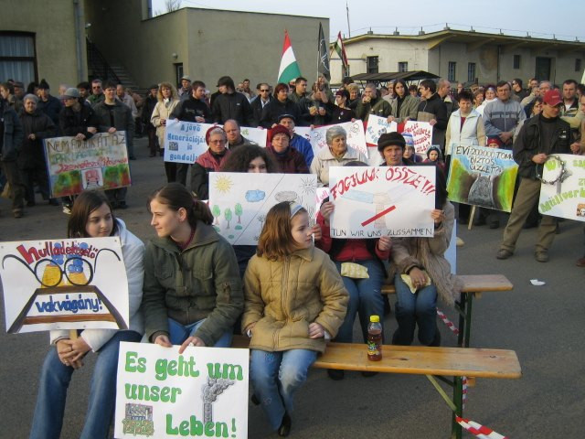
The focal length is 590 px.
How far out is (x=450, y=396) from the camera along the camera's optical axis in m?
4.20

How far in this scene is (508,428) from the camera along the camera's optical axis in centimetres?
368

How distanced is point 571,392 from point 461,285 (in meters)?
1.03

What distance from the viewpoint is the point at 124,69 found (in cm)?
3000

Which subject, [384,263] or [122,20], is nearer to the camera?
[384,263]

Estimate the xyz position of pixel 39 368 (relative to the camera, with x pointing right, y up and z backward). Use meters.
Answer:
(-1.96, -1.15, -4.58)

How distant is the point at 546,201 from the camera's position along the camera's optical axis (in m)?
7.07

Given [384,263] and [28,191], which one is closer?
[384,263]

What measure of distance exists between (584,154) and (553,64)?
51331 mm

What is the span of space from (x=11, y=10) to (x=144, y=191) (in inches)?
416

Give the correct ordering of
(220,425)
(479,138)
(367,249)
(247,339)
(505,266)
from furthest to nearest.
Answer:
(479,138) > (505,266) > (367,249) > (247,339) > (220,425)

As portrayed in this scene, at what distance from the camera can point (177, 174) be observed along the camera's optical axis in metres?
10.1

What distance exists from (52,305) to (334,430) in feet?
6.11

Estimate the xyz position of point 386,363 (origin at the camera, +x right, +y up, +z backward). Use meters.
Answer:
(0.54, -0.84, -3.44)

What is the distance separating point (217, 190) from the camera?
4.67m

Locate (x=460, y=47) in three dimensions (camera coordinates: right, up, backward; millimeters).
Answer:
(13204, 13564, -46625)

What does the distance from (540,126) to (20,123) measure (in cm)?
791

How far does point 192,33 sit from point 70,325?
24036 millimetres

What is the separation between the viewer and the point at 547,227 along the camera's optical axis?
7305mm

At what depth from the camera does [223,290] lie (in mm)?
3619

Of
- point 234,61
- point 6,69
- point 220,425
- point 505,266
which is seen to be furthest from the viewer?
point 234,61

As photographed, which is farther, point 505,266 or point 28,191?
point 28,191

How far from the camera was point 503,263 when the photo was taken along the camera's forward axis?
23.5ft
